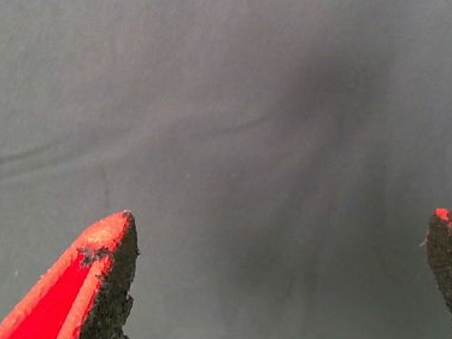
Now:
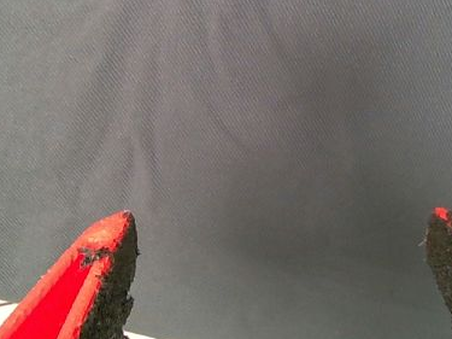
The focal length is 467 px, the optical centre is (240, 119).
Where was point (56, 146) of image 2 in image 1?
[221, 272]
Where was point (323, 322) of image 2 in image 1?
out of view
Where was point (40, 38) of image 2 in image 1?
[227, 178]
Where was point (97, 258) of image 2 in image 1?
on the gripper
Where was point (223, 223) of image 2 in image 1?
out of view
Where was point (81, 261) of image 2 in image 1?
on the gripper
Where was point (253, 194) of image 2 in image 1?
[396, 327]
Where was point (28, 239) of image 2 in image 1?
out of view
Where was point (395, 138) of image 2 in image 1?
out of view
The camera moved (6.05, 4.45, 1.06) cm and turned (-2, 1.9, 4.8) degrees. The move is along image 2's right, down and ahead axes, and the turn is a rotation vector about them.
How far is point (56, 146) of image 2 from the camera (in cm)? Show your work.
Match in image 1: (221, 272)
Lens distortion: small
Corrected for the turn = (221, 272) rotated by (2, -1.9, -4.8) degrees = (218, 256)
Parallax in x = 218 - 56 = 162 px
Pixels from centre = 218 - 240 = -22 px
Depth = (focal length * move right - pixels from centre * move ahead) / parallax = (467 * 6.05 - (-22) * 1.06) / 162 = (2825.35 - (-23.32)) / 162 = 2848.67 / 162 = 17.6 cm
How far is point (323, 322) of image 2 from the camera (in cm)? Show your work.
Match in image 1: out of view, so can't triangulate
Depth by eye ≈ 21.1 cm
